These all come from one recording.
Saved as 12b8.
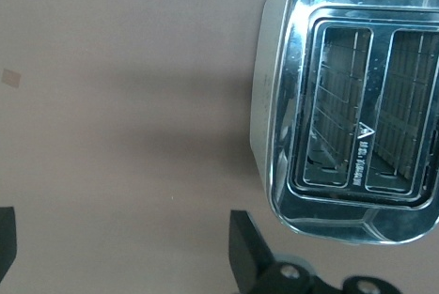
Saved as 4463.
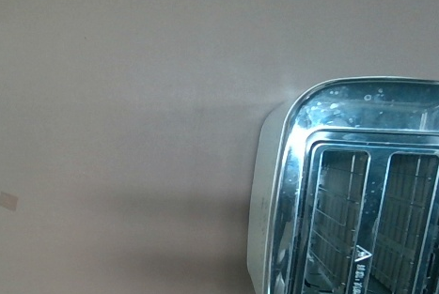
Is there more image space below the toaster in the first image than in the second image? yes
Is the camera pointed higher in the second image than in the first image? yes
